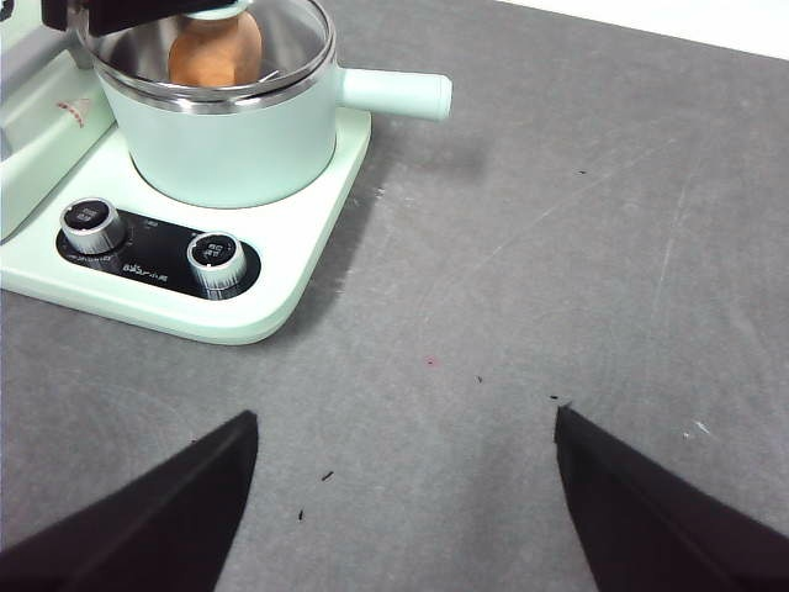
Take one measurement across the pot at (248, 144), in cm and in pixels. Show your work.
Physical size ~ 22.0 cm
Edges: (114, 112), (450, 91)
Apparent size = sqrt((450 - 114)**2 + (112 - 91)**2) = 337 px
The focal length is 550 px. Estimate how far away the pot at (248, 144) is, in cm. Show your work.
Distance from the camera = focal length * physical size / apparent size = 550 * 22.0 / 337 = 35.9 cm
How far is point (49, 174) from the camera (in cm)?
37.9
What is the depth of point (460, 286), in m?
0.44
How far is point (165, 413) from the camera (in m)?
0.36
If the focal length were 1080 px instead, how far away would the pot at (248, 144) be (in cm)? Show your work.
Distance from the camera = focal length * physical size / apparent size = 1080 * 22.0 / 337 = 70.5 cm
